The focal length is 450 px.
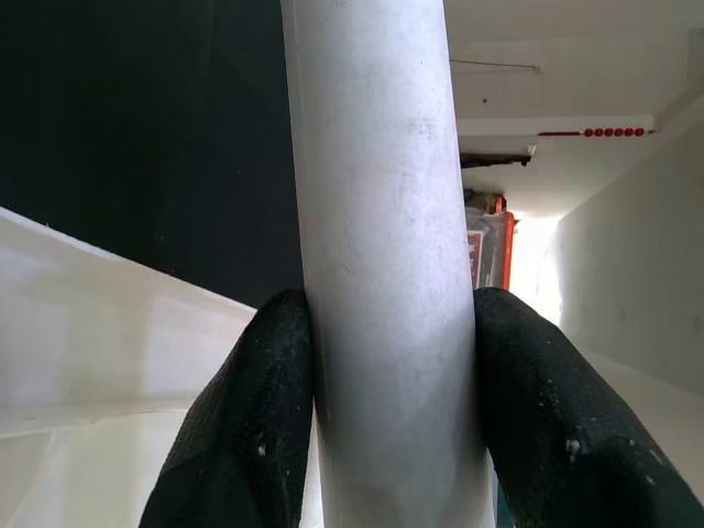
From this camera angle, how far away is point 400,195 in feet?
0.261

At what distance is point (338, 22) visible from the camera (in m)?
0.081

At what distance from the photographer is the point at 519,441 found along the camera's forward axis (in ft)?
0.220

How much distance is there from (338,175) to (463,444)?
0.052m

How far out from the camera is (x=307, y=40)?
0.281ft

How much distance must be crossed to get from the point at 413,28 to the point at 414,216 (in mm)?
35

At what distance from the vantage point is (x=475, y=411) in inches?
3.13

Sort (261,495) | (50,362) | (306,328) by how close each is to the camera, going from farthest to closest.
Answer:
(50,362) > (306,328) > (261,495)

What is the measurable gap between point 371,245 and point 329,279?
0.010 metres

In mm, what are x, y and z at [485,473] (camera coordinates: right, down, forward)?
(24, 38, 80)

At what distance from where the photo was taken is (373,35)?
0.081 meters

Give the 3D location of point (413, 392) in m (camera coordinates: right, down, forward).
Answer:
(0.011, 0.022, 0.076)

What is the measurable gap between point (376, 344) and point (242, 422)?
2.6 cm

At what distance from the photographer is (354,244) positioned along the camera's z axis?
80 millimetres

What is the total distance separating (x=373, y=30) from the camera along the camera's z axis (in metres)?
0.081

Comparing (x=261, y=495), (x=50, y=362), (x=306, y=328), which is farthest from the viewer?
(x=50, y=362)

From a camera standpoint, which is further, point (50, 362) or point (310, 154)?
point (50, 362)

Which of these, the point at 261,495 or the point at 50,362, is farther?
the point at 50,362

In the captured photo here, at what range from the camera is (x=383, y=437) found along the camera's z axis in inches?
3.02

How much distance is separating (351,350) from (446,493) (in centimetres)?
2.8

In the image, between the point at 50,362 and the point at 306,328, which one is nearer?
the point at 306,328

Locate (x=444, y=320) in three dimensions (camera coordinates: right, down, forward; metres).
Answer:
(0.016, 0.011, 0.079)
